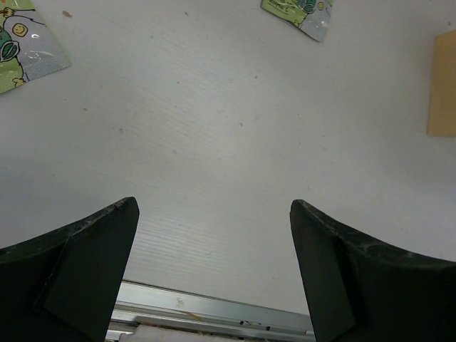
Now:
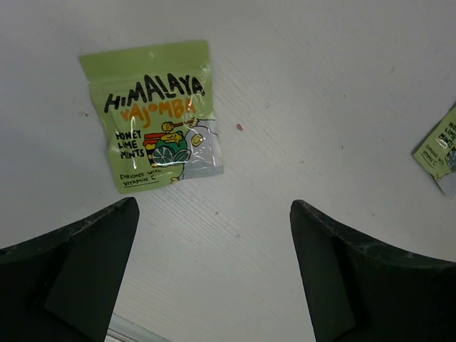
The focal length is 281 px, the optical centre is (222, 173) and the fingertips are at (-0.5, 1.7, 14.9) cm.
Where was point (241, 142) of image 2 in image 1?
[76, 29]
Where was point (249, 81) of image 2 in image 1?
out of view
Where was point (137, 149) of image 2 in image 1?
out of view
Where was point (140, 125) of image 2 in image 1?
out of view
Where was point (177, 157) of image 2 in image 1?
[5, 51]
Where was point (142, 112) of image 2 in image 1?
out of view
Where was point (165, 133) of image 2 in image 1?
out of view
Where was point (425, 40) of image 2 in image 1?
out of view
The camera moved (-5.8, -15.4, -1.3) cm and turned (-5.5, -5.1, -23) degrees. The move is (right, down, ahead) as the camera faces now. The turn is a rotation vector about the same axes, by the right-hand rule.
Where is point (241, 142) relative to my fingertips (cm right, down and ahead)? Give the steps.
Same point in image 1: (76, 29)
Lens distortion: small
Without the rotation = (76, 29) rotated by (5.5, 5.1, 23) degrees = (172, -44)
Shift in y = -44 - 142 = -186 px
Pixels from centre = -44 - 173 = -217 px
Depth = (focal length * move down - pixels from centre * move ahead) / shift = (281 * (-15.4) - (-217) * (-1.3)) / (-186) = (-4327.4 - 282.1) / (-186) = -4609.5 / (-186) = 24.8 cm
Right of the camera = (x - centre x) * depth / focal length = (241 - 222) * 24.8 / 281 = 1.7 cm
Down from the camera = (y - centre y) * depth / focal length = (142 - 173) * 24.8 / 281 = -2.7 cm
Offset = (right, down, depth) - fingertips = (1.7, -2.7, 24.8) - (-0.5, 1.7, 14.9) = (2.2, -4.4, 9.9) cm
Between the fingers? no
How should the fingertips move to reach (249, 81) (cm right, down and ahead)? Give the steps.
Same point in image 1: out of view, so can't triangulate
Depth: about 22.7 cm
Right of the camera = (x - centre x) * depth / focal length = (249 - 222) * 22.7 / 281 = 2.2 cm
Down from the camera = (y - centre y) * depth / focal length = (81 - 173) * 22.7 / 281 = -7.4 cm
Offset = (right, down, depth) - fingertips = (2.2, -7.4, 22.7) - (-0.5, 1.7, 14.9) = (2.7, -9.1, 7.8) cm
Between the fingers? no
